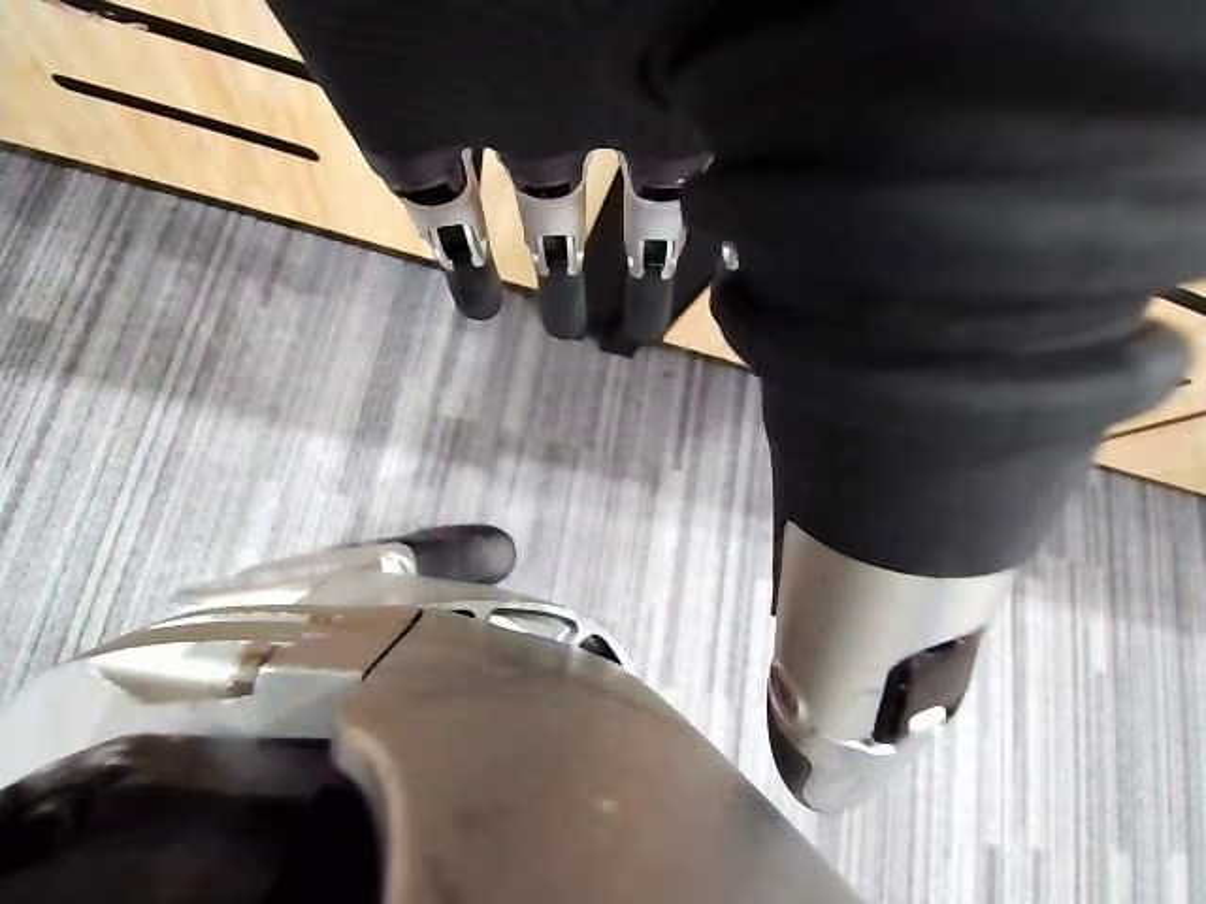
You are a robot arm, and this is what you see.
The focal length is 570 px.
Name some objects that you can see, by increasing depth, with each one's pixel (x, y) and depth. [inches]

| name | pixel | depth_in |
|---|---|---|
| wooden slotted panel | [338, 193] | 20.8 |
| wooden slotted panel | [1173, 452] | 31.5 |

